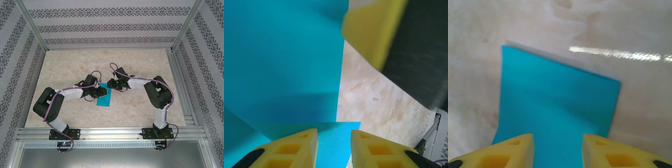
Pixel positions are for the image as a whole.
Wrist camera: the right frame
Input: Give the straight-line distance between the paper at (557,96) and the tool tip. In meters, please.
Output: 0.029m
